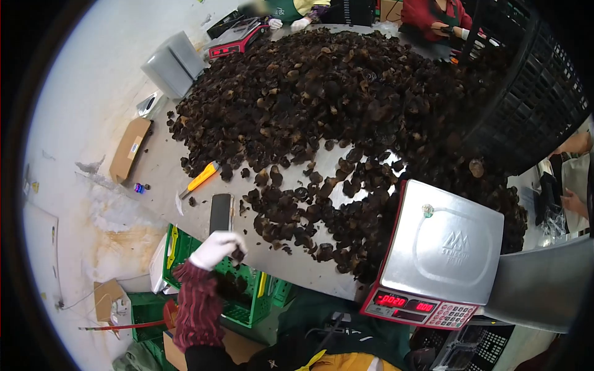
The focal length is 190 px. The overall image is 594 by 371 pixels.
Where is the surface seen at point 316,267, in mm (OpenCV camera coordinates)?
(6, 175, 437)

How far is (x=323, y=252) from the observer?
0.438m

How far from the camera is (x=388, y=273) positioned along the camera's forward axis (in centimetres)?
31.0

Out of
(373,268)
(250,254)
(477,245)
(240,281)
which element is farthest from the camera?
(240,281)

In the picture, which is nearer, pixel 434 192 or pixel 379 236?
pixel 434 192

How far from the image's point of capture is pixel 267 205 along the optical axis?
491 millimetres

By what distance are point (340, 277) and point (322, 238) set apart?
0.105m

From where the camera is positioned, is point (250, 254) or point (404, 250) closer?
point (404, 250)

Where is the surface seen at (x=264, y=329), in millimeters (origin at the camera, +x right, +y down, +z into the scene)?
(-266, 724, 808)

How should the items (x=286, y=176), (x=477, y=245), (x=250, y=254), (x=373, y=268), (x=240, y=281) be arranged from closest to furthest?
1. (x=477, y=245)
2. (x=373, y=268)
3. (x=250, y=254)
4. (x=286, y=176)
5. (x=240, y=281)

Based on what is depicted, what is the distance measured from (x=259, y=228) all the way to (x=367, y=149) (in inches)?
14.22

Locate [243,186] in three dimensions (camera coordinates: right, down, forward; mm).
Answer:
(-210, -27, 537)

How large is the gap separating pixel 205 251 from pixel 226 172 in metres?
0.302

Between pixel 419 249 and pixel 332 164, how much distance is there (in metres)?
0.313

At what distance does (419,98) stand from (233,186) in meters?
0.582

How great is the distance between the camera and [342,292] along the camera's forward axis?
412 mm

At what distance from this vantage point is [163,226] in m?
1.304

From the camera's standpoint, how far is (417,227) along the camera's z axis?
1.075 feet

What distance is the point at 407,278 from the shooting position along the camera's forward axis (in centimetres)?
30.0

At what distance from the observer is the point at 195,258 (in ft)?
0.985

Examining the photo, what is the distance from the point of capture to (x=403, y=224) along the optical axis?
0.335 metres

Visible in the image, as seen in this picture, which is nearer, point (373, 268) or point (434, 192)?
point (434, 192)

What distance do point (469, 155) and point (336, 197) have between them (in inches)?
15.70
